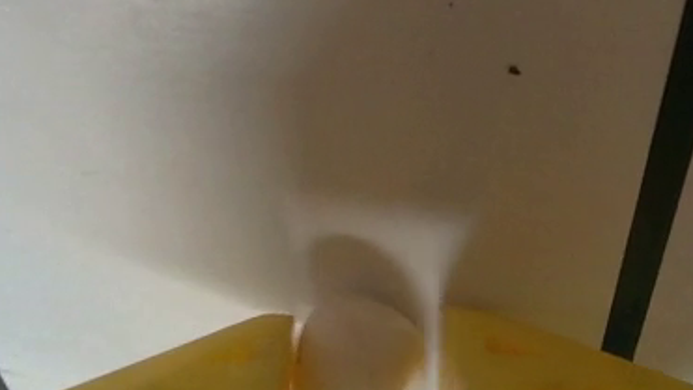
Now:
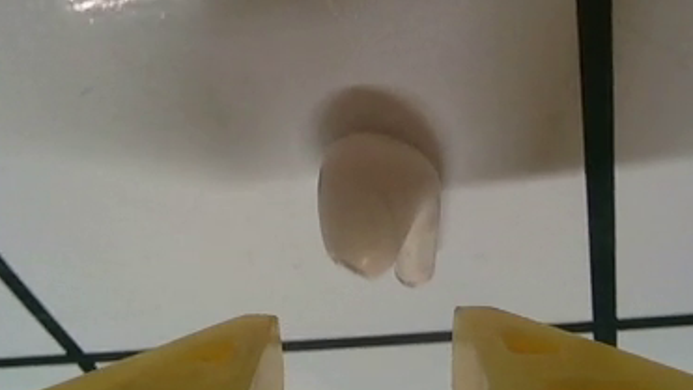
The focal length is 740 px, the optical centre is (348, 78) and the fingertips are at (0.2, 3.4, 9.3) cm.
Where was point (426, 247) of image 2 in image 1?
out of view
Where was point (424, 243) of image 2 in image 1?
out of view
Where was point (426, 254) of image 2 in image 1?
out of view
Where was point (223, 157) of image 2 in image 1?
[209, 265]
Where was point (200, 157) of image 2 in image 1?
[187, 261]
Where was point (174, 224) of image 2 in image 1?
[142, 314]
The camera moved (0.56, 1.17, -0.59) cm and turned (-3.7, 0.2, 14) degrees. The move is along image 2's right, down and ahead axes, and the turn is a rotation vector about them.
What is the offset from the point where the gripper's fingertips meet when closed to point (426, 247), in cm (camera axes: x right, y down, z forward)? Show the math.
Same point in image 1: out of view, so can't triangulate
Estimated depth ~ 10.3 cm
Right of the camera = (x - centre x) * depth / focal length = (426 - 348) * 10.3 / 740 = 1.1 cm
Down from the camera = (y - centre y) * depth / focal length = (247 - 78) * 10.3 / 740 = 2.4 cm
From the fingertips = (right, down, depth) - fingertips = (1.1, 2.4, 10.3) - (0.2, 3.4, 9.3) = (0.9, -1.0, 1.0) cm
Between the fingers? maybe
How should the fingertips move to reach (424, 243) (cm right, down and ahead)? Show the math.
Same point in image 1: out of view, so can't triangulate
Estimated depth ~ 10.2 cm
Right of the camera = (x - centre x) * depth / focal length = (424 - 348) * 10.2 / 740 = 1.0 cm
Down from the camera = (y - centre y) * depth / focal length = (243 - 78) * 10.2 / 740 = 2.3 cm
From the fingertips = (right, down, depth) - fingertips = (1.0, 2.3, 10.2) - (0.2, 3.4, 9.3) = (0.8, -1.1, 0.9) cm
Between the fingers? maybe
